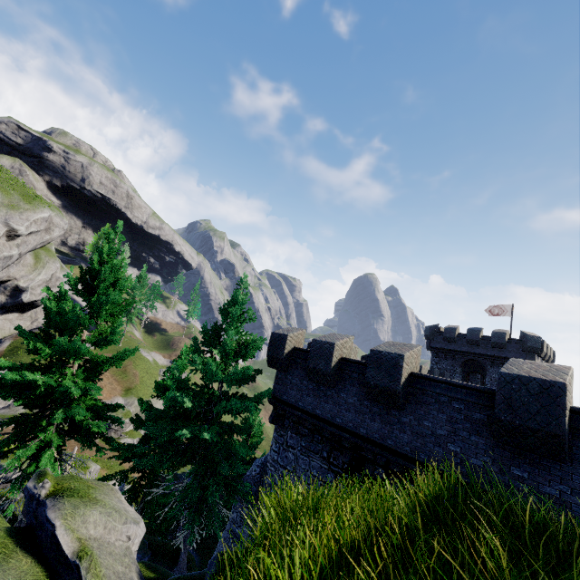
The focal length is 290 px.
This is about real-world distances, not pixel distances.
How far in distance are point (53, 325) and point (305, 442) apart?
11305mm

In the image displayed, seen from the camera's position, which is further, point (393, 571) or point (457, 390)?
point (457, 390)

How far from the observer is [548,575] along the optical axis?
211cm

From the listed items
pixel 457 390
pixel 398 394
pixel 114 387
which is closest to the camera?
pixel 457 390

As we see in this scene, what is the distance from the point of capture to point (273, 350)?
14.7 meters

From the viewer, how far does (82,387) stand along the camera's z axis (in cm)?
1084

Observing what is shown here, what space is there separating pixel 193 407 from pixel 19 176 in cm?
7592

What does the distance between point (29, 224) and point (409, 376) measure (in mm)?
42464

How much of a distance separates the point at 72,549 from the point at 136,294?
57859 millimetres

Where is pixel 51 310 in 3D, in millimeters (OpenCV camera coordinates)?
(-8903, 760, 10812)

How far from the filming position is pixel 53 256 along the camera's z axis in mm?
48531

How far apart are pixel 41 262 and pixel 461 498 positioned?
59043 millimetres

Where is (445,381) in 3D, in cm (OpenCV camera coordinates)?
(489, 289, 912)

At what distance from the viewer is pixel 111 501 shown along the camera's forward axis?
15.6ft

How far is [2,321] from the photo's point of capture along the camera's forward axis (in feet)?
141

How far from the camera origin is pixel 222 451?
37.6ft

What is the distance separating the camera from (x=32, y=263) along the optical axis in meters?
44.2

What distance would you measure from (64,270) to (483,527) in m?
63.6

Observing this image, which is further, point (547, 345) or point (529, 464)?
point (547, 345)

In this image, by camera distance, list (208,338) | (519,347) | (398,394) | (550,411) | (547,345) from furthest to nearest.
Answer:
1. (547,345)
2. (519,347)
3. (208,338)
4. (398,394)
5. (550,411)

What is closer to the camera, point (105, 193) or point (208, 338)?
point (208, 338)

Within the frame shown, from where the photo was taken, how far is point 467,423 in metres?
8.38

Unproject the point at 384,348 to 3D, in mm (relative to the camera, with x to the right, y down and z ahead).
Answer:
(3475, 2145, 10641)
